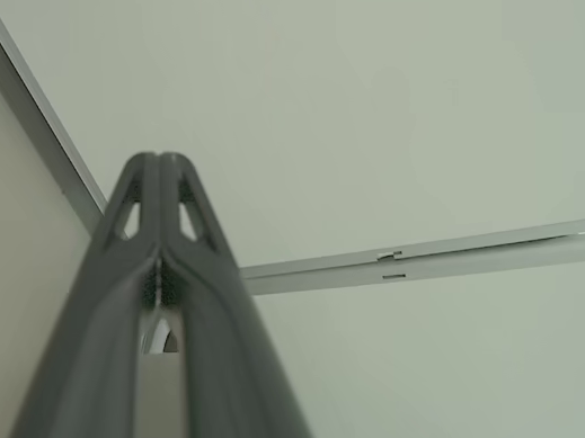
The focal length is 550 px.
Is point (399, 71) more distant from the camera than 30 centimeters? yes
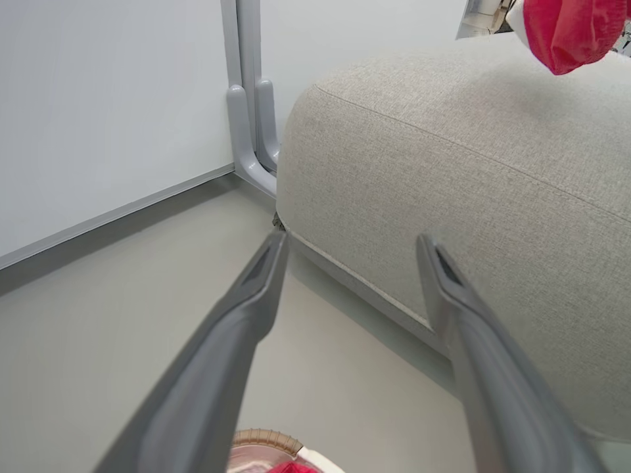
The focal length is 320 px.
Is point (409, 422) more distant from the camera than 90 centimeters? no
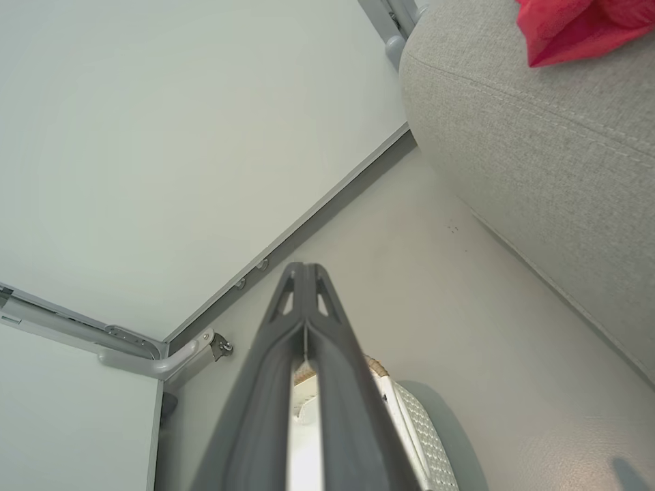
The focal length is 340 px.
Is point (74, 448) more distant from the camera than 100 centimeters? no
